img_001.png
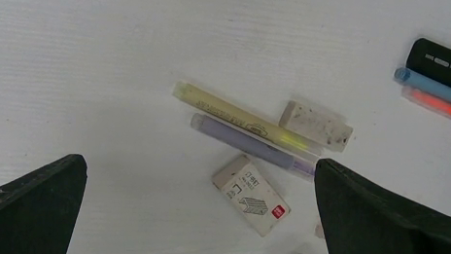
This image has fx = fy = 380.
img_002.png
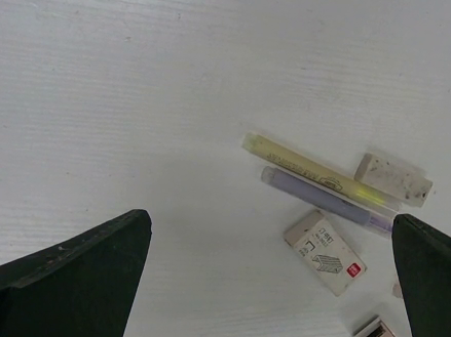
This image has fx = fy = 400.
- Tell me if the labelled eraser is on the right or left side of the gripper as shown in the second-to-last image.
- right
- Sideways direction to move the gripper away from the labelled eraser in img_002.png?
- left
